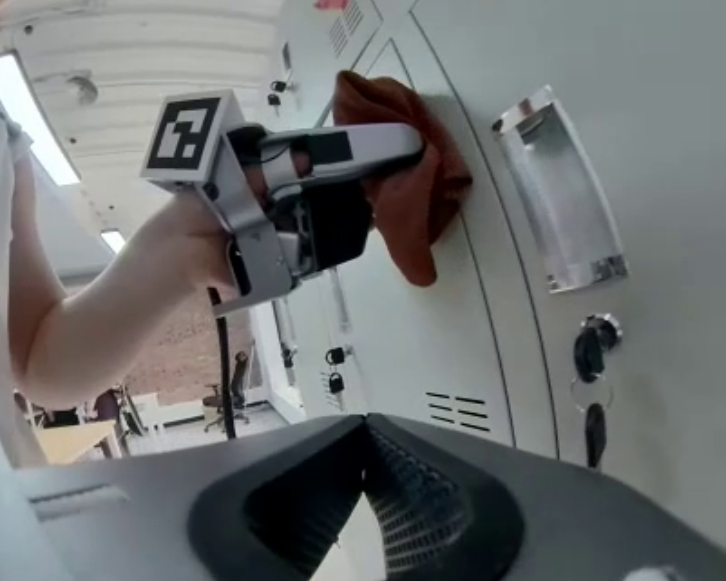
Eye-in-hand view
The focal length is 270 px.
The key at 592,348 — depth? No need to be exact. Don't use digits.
ten centimetres

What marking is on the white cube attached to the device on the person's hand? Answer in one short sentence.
It has a black and white square marker pattern.

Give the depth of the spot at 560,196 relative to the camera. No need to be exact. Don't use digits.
eleven centimetres

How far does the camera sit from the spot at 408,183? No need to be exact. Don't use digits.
seventeen centimetres

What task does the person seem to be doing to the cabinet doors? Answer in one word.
Wiping

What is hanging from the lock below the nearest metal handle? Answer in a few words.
Keys on a ring

